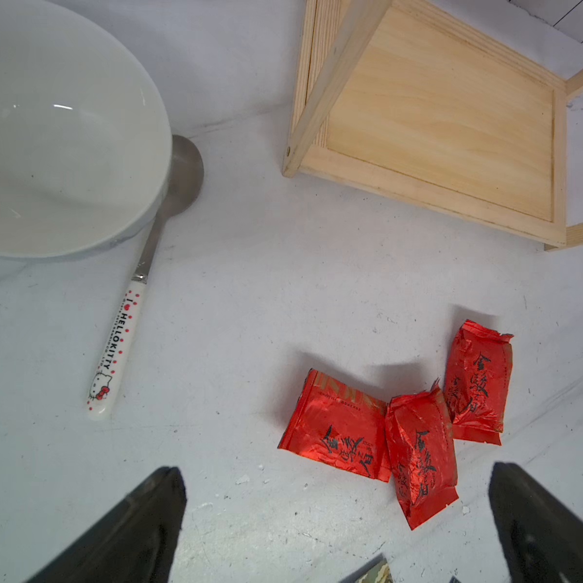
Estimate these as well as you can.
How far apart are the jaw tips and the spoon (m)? The gap is 0.200 m.
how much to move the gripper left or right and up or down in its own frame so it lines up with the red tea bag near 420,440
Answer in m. The gripper should go 0.071 m to the right and 0.116 m down.
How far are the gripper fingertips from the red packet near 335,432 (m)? I estimate 0.147 m.
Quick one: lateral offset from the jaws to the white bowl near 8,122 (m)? Something like 0.181 m to the left.
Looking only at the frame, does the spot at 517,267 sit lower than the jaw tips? No.
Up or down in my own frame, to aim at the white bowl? Should be up.
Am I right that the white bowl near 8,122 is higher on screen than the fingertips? Yes.
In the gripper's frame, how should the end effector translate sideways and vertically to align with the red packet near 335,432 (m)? To center the red packet near 335,432 on the tool axis, the gripper moves 0.007 m to the right and 0.102 m down.
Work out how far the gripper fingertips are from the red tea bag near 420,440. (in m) It measures 0.175 m.
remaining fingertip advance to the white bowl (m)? Estimated 0.145 m.
